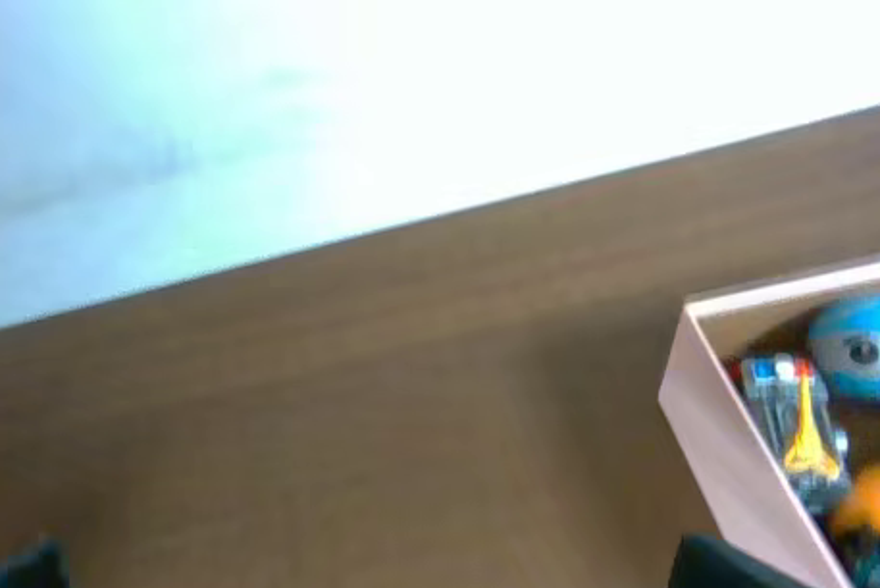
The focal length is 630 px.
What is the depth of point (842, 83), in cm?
55.8
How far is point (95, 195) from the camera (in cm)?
55.1
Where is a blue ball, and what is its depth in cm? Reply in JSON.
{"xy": [875, 340], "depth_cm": 33.4}
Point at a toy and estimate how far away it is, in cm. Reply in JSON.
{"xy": [782, 384], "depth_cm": 35.0}
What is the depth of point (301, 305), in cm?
57.5
